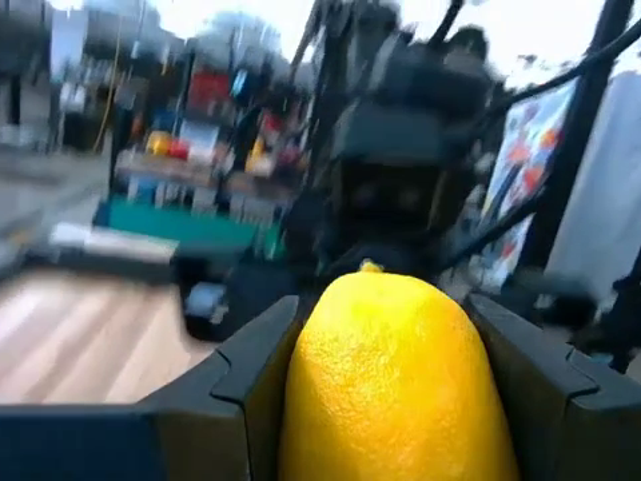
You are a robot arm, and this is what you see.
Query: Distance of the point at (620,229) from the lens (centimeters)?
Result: 250.9 centimeters.
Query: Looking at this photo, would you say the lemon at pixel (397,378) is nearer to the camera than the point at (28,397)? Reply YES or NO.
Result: YES.
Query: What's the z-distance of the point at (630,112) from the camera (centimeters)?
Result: 243.6 centimeters.
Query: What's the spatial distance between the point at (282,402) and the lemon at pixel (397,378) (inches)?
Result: 0.9 inches.
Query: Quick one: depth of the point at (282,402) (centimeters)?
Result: 8.2 centimeters.
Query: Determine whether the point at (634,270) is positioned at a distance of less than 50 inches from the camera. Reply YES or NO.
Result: YES.
